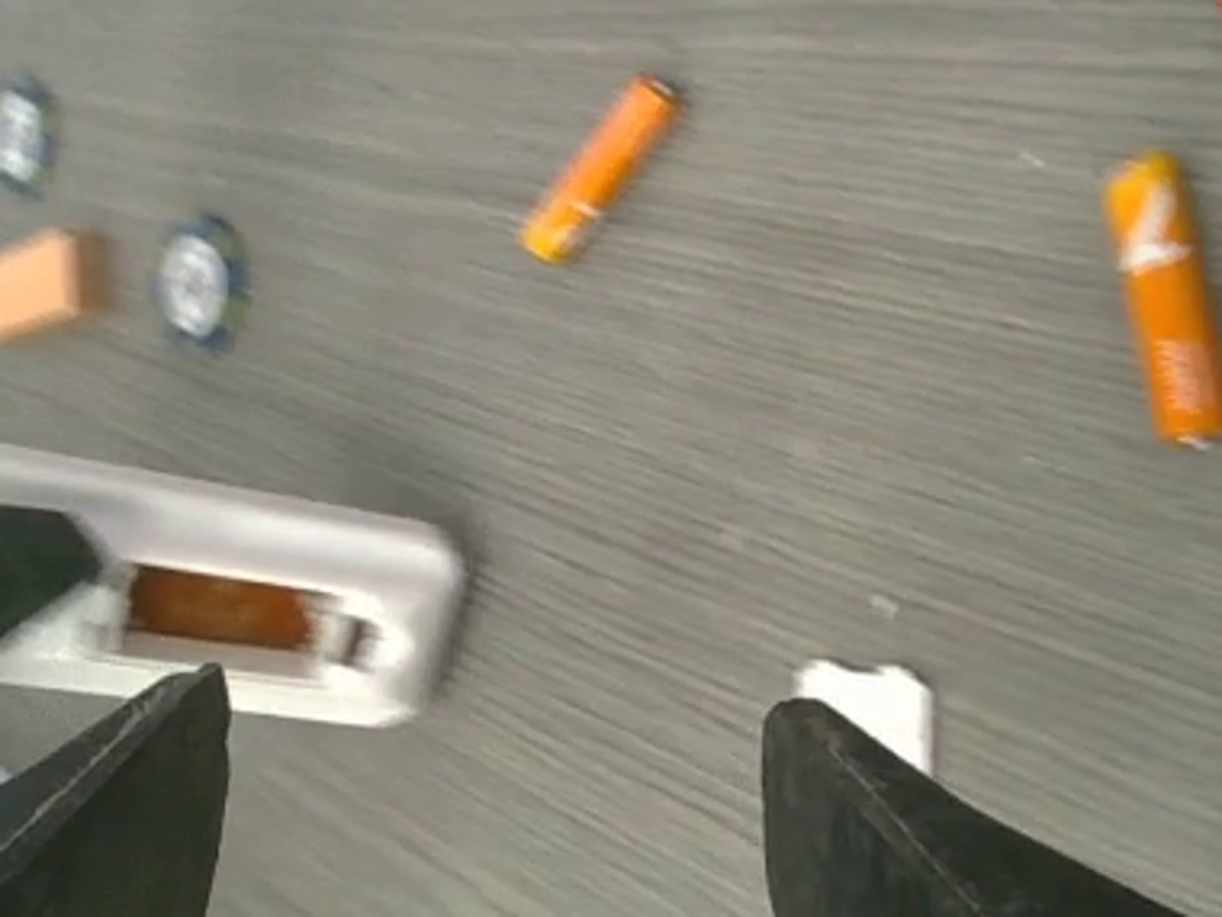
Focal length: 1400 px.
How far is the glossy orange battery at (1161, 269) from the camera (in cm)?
20.9
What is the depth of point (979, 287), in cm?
23.3
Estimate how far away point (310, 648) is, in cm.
31.0
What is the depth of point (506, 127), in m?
0.309
